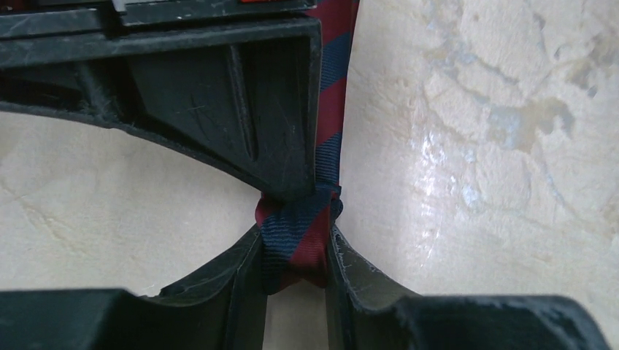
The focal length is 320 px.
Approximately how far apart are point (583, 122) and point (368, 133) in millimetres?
118

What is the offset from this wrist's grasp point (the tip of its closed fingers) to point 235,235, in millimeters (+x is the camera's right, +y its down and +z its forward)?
(-31, 5, 7)

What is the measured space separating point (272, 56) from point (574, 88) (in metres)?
0.180

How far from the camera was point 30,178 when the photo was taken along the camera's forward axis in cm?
16.0

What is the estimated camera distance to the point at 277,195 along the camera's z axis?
124mm

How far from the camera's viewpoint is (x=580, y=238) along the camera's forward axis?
0.517 feet

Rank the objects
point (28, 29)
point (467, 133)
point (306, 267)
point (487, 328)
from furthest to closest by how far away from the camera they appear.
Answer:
point (467, 133) → point (306, 267) → point (28, 29) → point (487, 328)

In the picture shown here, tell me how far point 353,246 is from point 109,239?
12.1 cm

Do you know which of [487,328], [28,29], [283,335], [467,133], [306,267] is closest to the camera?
[487,328]

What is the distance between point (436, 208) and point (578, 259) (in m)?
0.074

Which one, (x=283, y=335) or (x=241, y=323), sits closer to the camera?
(x=241, y=323)

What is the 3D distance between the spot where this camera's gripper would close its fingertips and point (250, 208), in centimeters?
2.8

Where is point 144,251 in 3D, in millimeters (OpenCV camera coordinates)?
(-83, 37, 154)

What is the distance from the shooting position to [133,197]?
0.521 ft

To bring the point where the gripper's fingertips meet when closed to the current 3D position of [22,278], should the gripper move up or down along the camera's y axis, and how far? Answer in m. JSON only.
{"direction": "down", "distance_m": 0.025}

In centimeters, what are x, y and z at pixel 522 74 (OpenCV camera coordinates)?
(11.7, -5.7, 17.4)

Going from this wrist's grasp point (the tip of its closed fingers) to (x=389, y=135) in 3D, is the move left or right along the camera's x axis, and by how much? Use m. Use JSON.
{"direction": "right", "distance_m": 0.047}

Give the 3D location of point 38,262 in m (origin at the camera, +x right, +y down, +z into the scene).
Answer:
(-0.134, 0.042, 0.152)

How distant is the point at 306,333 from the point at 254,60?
12.3 cm

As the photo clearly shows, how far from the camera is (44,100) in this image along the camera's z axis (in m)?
0.076

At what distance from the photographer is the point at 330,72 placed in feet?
0.513

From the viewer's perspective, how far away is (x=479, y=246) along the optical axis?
156 mm

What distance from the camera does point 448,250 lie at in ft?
0.511

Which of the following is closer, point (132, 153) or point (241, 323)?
point (241, 323)

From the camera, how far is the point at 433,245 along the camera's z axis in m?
0.156

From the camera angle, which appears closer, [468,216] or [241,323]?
[241,323]

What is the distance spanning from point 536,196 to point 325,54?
0.130 meters
